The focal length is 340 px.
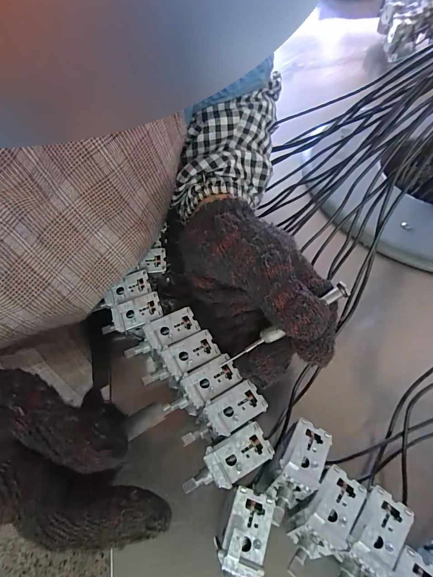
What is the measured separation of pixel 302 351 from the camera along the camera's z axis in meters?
0.21

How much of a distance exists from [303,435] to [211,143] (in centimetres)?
23.8

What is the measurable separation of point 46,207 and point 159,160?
8.5cm

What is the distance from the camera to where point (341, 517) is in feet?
0.61

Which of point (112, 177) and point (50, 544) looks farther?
point (112, 177)

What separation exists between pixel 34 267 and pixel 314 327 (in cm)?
17.6

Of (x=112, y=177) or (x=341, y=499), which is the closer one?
(x=341, y=499)

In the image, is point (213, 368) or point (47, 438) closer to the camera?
point (47, 438)

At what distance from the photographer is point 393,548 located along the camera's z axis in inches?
7.08

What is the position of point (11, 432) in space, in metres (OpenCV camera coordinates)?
(-0.103, 0.072, 0.164)

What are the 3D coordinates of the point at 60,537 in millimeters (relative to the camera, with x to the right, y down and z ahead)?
(-72, 114, 151)

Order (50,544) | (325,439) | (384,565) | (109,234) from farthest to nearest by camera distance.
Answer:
(109,234) > (325,439) > (384,565) > (50,544)

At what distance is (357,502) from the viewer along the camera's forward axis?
0.627ft

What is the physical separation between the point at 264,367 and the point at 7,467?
0.15 m

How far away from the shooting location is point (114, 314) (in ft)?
0.84

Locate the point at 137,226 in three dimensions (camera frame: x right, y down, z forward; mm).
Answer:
(-60, -46, 249)

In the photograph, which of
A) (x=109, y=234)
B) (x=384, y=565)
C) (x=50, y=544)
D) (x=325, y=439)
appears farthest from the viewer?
(x=109, y=234)

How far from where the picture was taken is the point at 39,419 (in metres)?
0.17

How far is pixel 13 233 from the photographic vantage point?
19.4 centimetres

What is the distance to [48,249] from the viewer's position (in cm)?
21.4

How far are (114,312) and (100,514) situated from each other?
0.14 meters

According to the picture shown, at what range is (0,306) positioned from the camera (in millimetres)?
198

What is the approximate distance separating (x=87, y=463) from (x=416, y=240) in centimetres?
36.6
